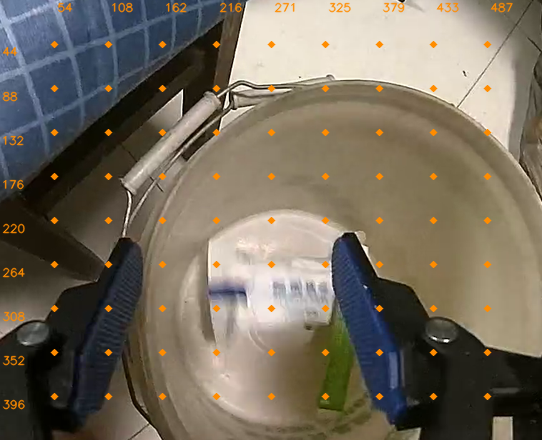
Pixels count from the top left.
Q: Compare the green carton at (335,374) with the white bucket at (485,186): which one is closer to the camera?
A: The white bucket
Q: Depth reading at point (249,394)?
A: Roughly 37.6 cm
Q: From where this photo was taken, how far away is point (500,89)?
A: Roughly 72.6 cm
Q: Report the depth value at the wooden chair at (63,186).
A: Roughly 27.6 cm
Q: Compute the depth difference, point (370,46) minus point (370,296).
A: Roughly 59.0 cm
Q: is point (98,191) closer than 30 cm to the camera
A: No
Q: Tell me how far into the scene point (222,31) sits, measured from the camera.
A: Roughly 28.7 cm
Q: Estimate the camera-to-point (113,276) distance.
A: Roughly 9.7 cm
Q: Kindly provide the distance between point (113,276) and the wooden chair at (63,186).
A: Roughly 21.0 cm
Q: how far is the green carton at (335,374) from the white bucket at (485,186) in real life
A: Roughly 21.7 cm
